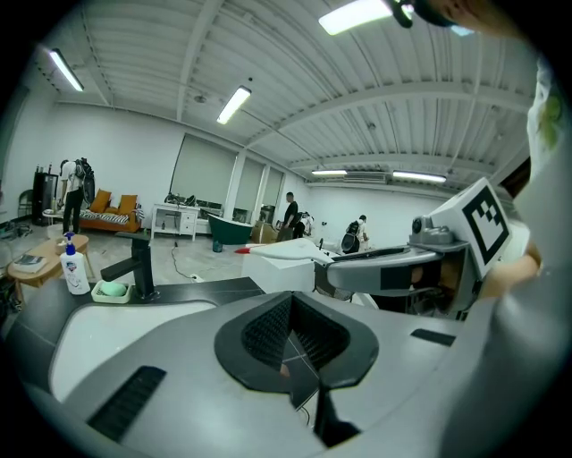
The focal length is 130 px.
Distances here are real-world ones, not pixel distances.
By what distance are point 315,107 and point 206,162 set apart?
2.985 meters

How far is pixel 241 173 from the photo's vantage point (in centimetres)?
379.3

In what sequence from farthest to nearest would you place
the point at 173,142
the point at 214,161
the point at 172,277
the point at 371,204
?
the point at 371,204, the point at 214,161, the point at 173,142, the point at 172,277

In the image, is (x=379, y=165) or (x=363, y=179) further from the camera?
(x=363, y=179)

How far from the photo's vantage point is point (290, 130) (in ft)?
8.603

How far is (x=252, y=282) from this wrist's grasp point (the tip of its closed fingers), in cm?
48.8

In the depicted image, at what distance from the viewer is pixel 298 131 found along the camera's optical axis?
2.630 m

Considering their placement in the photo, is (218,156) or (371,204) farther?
(371,204)

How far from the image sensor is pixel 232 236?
315.7cm

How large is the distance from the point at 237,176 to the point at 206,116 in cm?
176.9

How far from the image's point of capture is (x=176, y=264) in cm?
163.9

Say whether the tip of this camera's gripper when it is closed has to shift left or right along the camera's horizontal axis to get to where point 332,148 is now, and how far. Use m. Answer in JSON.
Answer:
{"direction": "right", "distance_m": 1.100}

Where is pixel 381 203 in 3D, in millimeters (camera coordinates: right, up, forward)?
(2854, 731, 3622)

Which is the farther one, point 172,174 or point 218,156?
point 218,156

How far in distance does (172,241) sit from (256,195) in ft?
9.048

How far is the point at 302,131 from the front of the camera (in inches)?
101.19

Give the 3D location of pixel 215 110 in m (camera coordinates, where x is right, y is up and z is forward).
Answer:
(-1.503, 2.438, 2.076)

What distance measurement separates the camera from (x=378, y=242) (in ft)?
11.859

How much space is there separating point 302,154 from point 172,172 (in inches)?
138.74

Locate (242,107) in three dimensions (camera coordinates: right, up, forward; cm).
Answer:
(-87.5, 230.8, 201.7)

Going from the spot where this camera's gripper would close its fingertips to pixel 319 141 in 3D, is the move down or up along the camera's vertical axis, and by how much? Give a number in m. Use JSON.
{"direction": "up", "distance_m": 2.081}

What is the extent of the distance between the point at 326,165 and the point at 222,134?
296.5 centimetres

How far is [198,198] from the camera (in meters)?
3.217

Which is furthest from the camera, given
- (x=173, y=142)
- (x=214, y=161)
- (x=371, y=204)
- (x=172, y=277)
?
(x=371, y=204)

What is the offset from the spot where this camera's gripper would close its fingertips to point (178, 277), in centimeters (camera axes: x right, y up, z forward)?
(-140.7, -59.1, 126.9)

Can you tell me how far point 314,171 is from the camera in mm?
3962

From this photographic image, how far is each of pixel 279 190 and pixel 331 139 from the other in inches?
99.84
